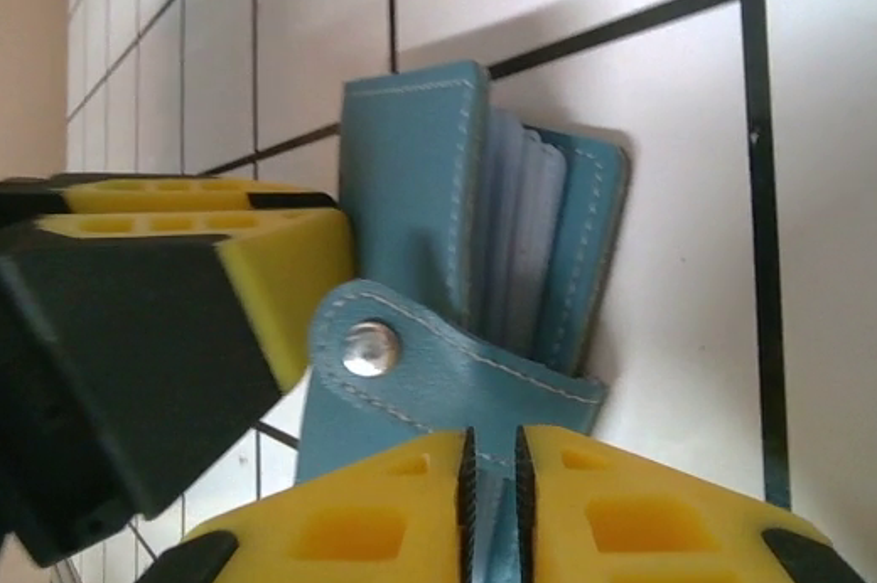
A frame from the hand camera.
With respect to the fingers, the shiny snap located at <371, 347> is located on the left.
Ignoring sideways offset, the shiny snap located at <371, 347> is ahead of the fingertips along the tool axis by 24 mm.
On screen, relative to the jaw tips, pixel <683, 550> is lower.
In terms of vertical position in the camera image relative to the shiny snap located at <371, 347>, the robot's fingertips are further down.
